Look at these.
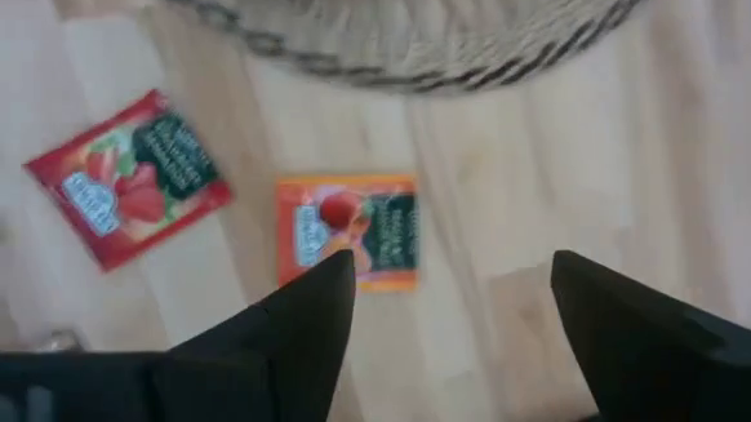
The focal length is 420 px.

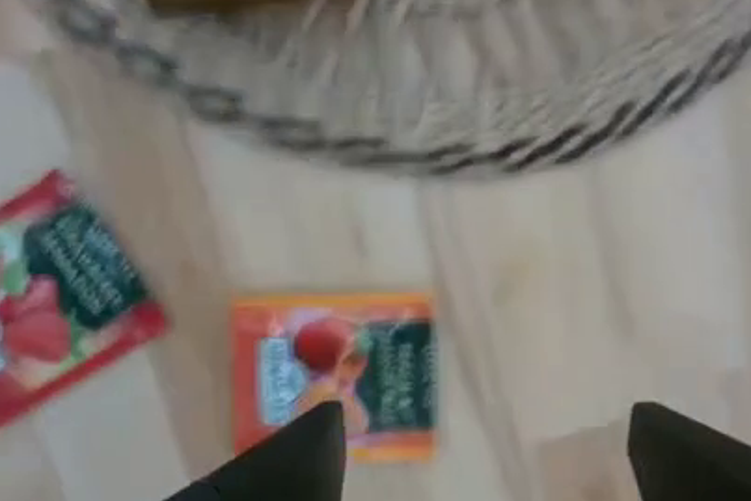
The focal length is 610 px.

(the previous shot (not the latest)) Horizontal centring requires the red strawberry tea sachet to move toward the right.
